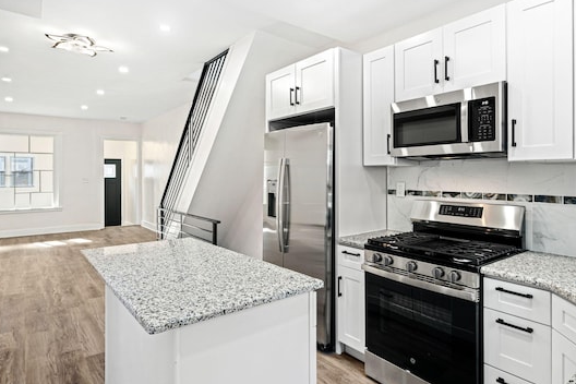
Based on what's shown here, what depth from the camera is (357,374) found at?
2560mm

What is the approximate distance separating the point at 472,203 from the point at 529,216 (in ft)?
1.12

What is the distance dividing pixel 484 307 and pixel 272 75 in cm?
259

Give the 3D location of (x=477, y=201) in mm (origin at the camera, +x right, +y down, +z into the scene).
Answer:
(1313, 63, 2538)

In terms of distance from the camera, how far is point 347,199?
9.38 feet

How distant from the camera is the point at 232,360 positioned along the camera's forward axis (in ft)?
4.31

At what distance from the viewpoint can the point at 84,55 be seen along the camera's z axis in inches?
171

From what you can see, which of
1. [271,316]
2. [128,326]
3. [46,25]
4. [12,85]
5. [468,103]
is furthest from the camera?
[12,85]

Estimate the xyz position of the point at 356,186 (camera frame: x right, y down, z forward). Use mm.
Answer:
(546, -50, 2928)

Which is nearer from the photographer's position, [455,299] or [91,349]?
[455,299]

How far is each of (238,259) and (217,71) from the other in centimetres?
300

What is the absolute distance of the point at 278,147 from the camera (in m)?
3.22

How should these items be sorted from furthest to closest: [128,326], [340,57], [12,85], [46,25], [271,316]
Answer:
[12,85], [46,25], [340,57], [128,326], [271,316]

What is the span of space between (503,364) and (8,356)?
3.36 meters

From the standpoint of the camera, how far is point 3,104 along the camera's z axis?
23.1ft

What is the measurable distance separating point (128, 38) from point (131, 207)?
23.2 ft

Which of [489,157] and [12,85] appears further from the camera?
[12,85]

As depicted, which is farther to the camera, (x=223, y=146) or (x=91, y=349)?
(x=223, y=146)

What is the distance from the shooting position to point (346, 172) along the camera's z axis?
2847mm

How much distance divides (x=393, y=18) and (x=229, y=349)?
283cm

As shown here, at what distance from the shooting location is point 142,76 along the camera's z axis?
5215 millimetres

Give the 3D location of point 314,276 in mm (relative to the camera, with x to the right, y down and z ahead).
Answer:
(210, 661, 2889)

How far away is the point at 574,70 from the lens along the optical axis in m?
1.84
